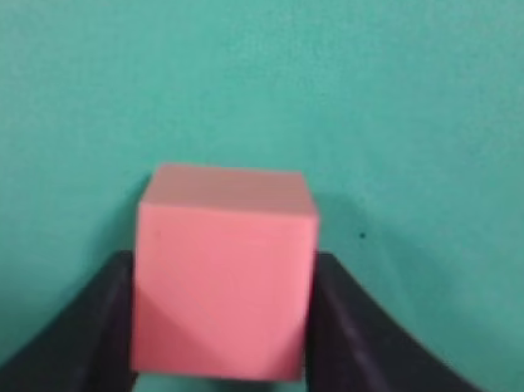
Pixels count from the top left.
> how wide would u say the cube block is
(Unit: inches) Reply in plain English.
1.2 in
